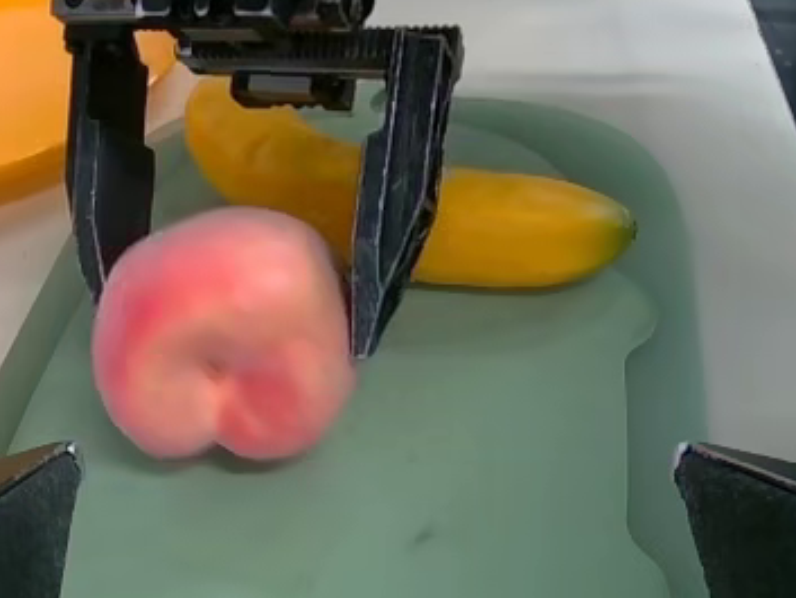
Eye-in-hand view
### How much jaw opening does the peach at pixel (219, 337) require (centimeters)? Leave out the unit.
6.4

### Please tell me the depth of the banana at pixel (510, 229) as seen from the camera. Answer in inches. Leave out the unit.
10.1

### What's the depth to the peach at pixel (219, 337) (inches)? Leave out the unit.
8.1

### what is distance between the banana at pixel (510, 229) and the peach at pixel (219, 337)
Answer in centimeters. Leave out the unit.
10.1

